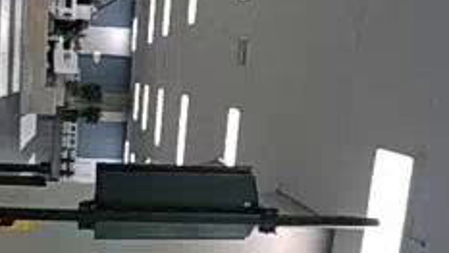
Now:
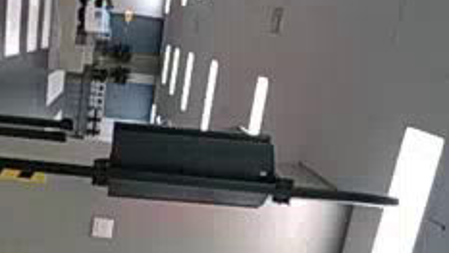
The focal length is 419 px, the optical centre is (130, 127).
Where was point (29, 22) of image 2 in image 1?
[0, 68]
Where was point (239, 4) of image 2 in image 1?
[204, 39]
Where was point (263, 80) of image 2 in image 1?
[234, 111]
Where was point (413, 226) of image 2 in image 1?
[394, 246]
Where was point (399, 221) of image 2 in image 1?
[380, 241]
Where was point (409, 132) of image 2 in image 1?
[379, 153]
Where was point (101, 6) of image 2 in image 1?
[69, 48]
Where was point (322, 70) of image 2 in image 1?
[291, 99]
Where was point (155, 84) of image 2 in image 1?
[126, 121]
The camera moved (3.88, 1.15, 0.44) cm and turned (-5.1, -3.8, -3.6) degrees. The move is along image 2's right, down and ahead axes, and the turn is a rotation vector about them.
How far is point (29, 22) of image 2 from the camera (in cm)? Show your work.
Match in image 1: (0, 68)
Lens distortion: small
With the camera's turn undone = (0, 68) rotated by (5.1, 3.8, 3.6) degrees = (33, 24)
Parallax in x = 33 − 29 = 4 px, too small to triangulate
Depth ≈ 486.5 cm
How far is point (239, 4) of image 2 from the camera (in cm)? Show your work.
Match in image 1: (204, 39)
Lens distortion: small
With the camera's turn undone = (204, 39) rotated by (5.1, 3.8, 3.6) degrees = (242, 4)
Parallax in x = 242 − 239 = 3 px, too small to triangulate
Depth ≈ 538.1 cm
